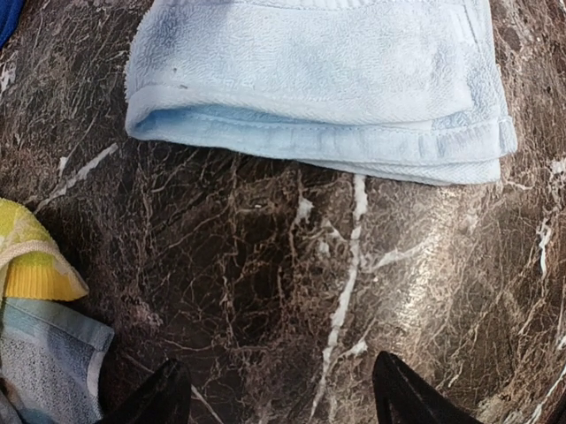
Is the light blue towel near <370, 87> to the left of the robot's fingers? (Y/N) N
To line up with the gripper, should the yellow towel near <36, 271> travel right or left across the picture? right
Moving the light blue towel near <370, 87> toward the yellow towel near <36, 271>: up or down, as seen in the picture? down
